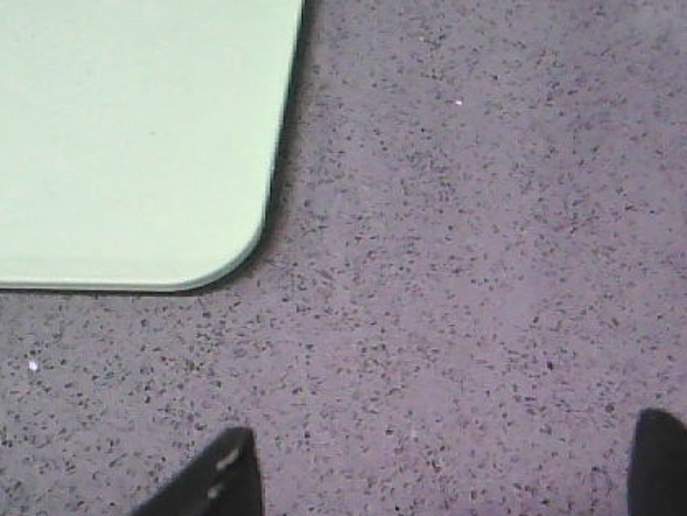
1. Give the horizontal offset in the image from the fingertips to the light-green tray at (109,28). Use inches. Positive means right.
-6.8
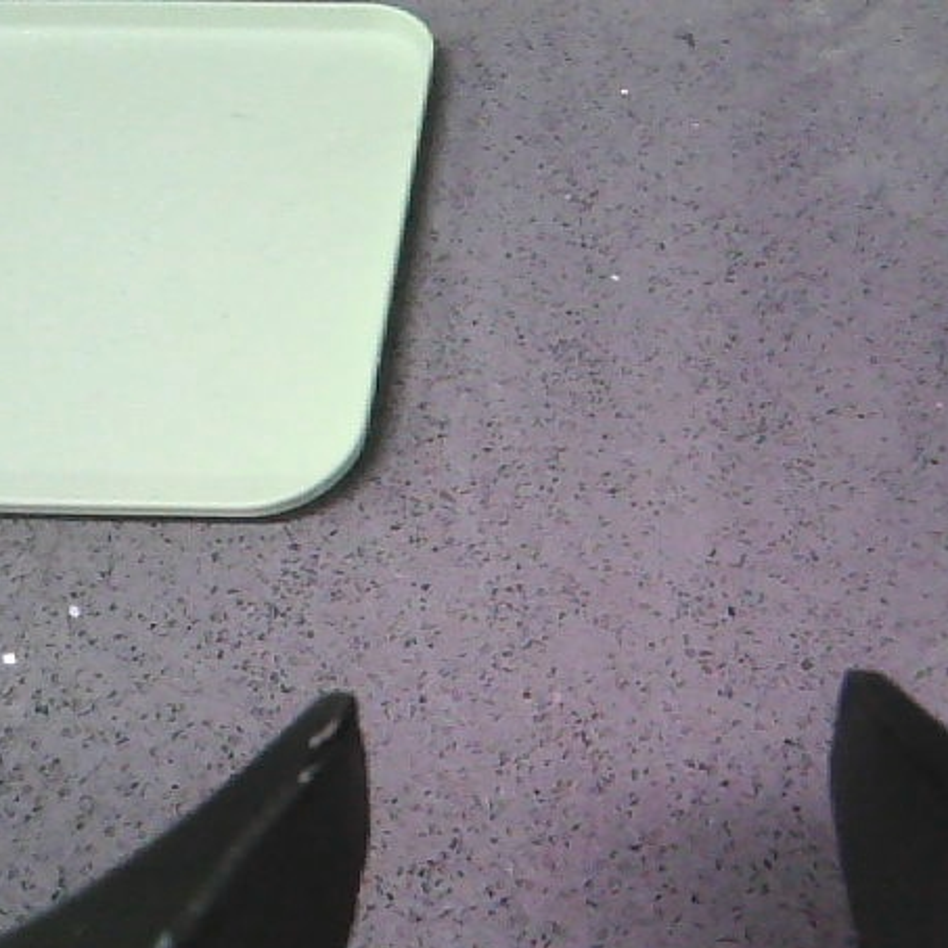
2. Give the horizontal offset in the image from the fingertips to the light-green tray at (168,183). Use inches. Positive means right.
-6.9
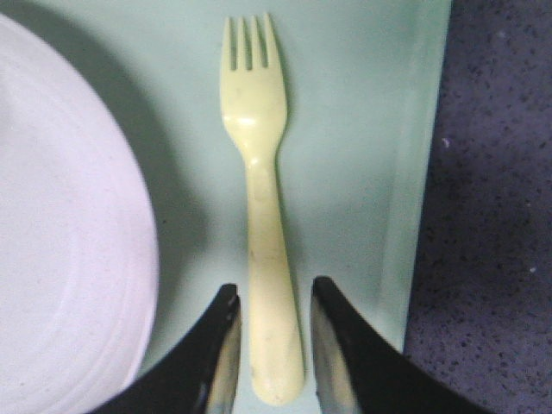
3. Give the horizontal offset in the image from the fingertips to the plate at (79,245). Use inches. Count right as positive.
-3.3
